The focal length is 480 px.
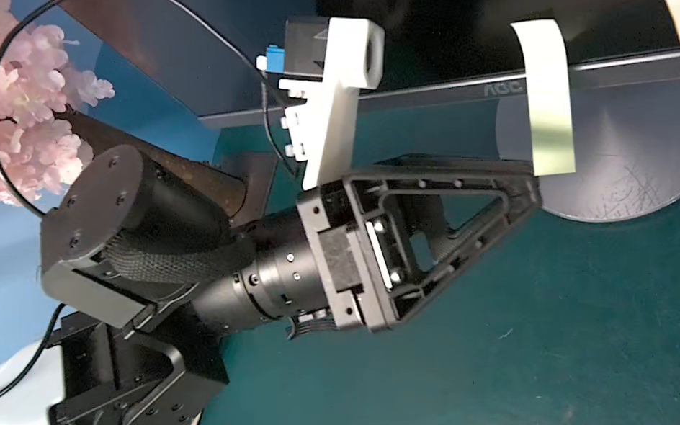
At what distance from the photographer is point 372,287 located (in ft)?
0.72

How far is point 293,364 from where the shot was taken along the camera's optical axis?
58.4 centimetres

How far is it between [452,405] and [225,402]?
13.05 inches

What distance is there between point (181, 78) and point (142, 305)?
0.22 m

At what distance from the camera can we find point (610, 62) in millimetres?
222

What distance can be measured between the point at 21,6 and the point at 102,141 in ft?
0.46

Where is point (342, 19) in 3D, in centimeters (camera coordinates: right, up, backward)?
(0.2, 9.1, -24.3)

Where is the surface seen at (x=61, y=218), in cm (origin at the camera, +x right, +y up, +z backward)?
(-13.8, -0.3, -25.1)

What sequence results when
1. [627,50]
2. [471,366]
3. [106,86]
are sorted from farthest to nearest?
1. [106,86]
2. [471,366]
3. [627,50]

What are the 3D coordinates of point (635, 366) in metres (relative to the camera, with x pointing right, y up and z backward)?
(0.222, -0.107, -0.351)

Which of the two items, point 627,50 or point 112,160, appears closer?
point 627,50

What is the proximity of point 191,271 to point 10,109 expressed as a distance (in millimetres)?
347

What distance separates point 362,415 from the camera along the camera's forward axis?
50.0 cm

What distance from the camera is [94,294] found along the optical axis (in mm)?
250

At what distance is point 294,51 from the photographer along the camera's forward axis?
25.9 centimetres

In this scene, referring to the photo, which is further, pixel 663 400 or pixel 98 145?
pixel 98 145

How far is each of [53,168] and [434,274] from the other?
0.45 metres

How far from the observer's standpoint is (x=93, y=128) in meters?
0.55

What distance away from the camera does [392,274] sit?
21.7 cm

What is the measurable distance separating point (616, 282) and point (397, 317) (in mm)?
249

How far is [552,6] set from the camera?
8.23 inches

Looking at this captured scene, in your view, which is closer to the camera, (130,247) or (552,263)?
(130,247)

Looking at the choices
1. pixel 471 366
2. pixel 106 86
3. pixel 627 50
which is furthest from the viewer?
pixel 106 86
